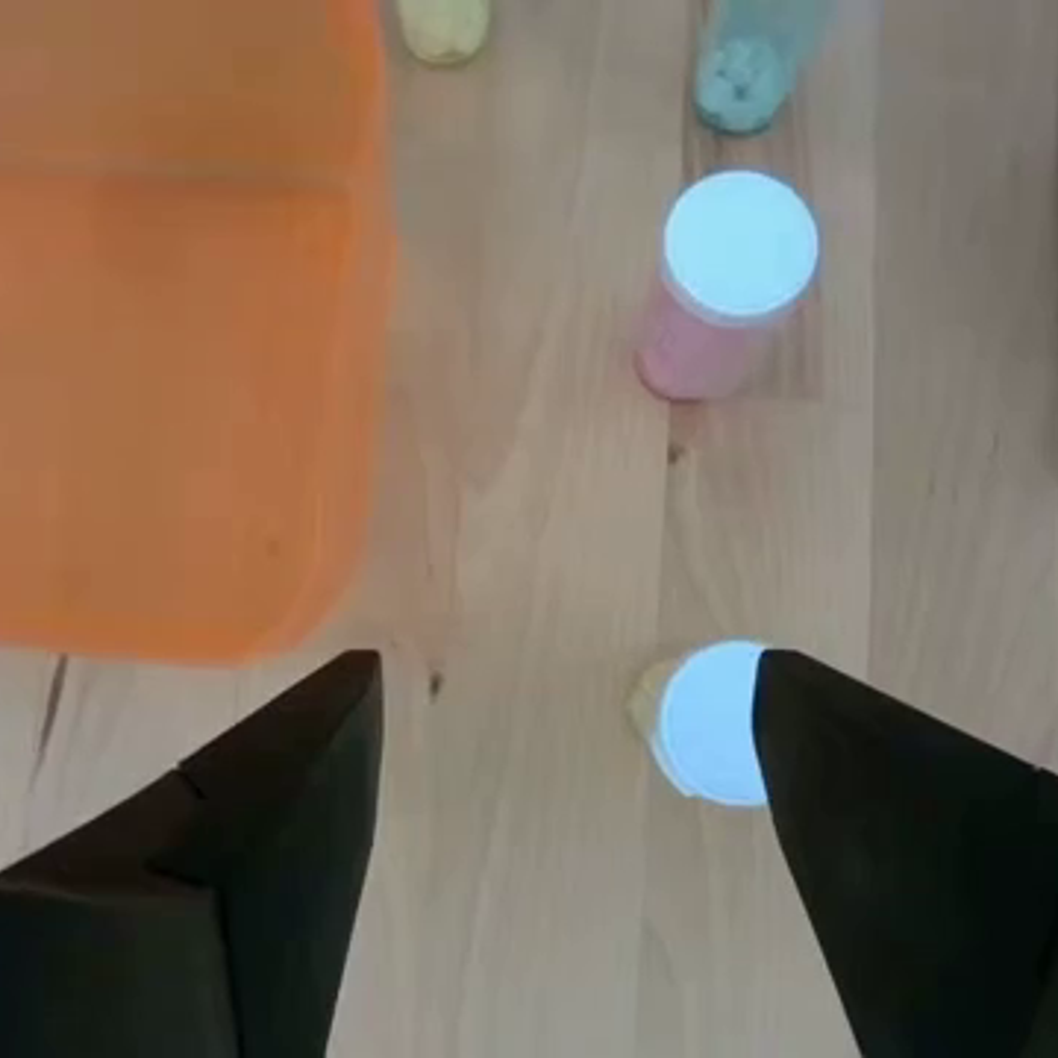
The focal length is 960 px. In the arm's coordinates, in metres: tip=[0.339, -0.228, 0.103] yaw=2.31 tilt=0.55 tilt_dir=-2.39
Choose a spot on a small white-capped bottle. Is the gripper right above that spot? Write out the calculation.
Small white-capped bottle: at (709, 721)
Going straight down, the gripper lands at: (525, 720)
Gap right in the image ~ 0.027 m
Gap up in the image ~ -0.002 m
Image right, in the arm's axes = (cos(yaw), sin(yaw)) = (cos(2.31), sin(2.31)) = (-0.674, 0.739)
Image up, in the arm's axes = (-sin(yaw), cos(yaw)) = (-0.739, -0.674)
Move = gap right * image right + gap up * image up = 0.027 * (-0.674, 0.739) + (-0.002) * (-0.739, -0.674) = (-0.017, 0.021) m
Target = tip + move = (0.339, -0.228) + (-0.017, 0.021) = (0.322, -0.207) m
Distance to move = sqrt((-0.017)**2 + 0.021**2) = 0.027 m
Lined up (within 0.02 m)? 0.027 >= 0.02, so no
